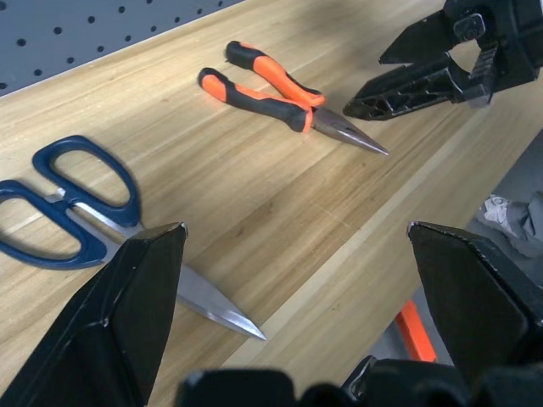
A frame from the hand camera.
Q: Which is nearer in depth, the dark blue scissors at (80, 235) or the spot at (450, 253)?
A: the spot at (450, 253)
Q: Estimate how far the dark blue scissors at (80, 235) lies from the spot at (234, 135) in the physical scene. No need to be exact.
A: 12 centimeters
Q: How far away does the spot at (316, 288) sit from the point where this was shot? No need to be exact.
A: 21 centimeters
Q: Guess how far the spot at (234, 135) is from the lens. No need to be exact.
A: 25 centimeters
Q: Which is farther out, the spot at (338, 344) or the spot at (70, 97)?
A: the spot at (70, 97)
